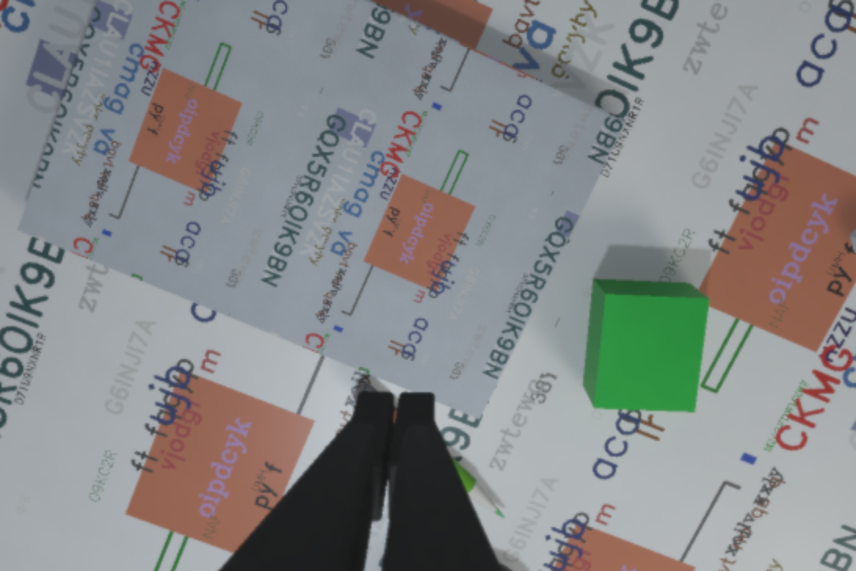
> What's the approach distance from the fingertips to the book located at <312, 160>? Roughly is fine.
Around 20 centimeters forward.
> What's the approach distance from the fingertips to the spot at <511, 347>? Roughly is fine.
Around 20 centimeters forward.
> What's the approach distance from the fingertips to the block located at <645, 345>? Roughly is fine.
Around 19 centimeters forward.
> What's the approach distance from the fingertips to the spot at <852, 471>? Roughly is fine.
Around 22 centimeters forward.
